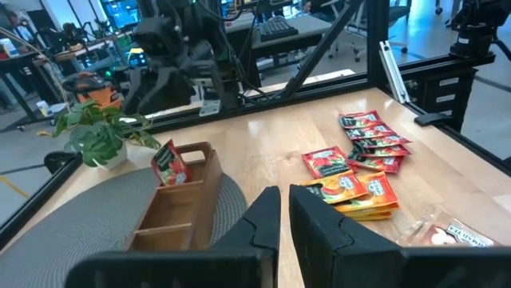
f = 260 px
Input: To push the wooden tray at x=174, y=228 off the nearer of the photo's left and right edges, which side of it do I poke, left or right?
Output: right
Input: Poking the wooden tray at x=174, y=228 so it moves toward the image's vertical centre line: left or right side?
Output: left
